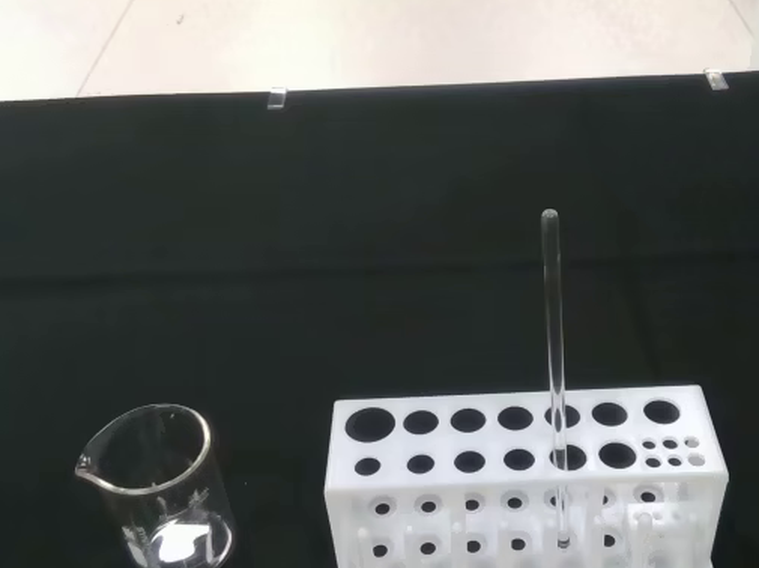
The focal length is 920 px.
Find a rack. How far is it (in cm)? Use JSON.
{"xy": [526, 517], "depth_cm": 54.9}
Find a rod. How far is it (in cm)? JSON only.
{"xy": [555, 329], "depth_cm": 47.6}
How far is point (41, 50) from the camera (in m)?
2.807
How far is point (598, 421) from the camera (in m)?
0.569
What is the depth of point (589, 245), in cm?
82.9
